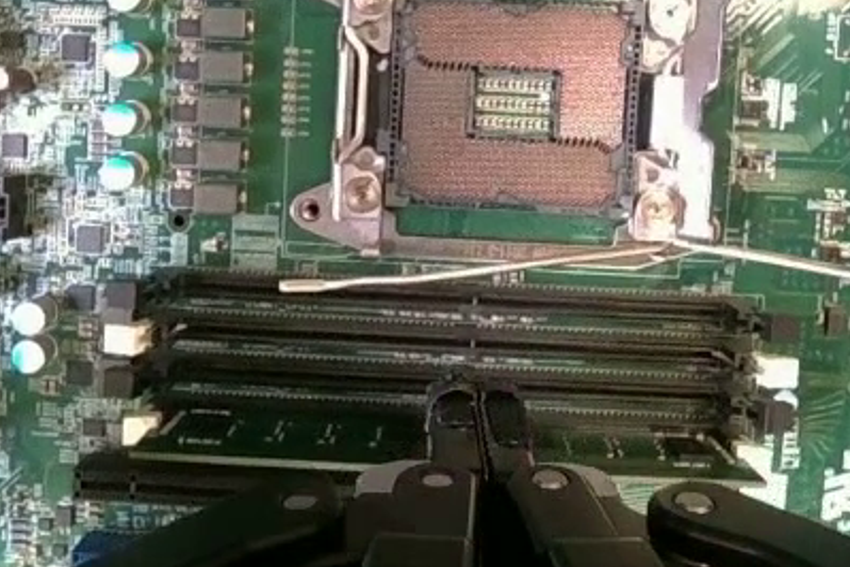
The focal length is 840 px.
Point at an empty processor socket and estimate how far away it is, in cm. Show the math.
Location: (512, 96)
Endpoints: (399, 98), (632, 111)
Size in pixels = √((632 - 399)² + (111 - 98)²) = 233 px
Actual size ≈ 5.6 cm
Distance = focal length · actual size / size in pixels = 840 · 5.6 / 233 = 20.2 cm
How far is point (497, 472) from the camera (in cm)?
11.8
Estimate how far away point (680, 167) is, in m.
0.194
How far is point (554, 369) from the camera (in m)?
0.202
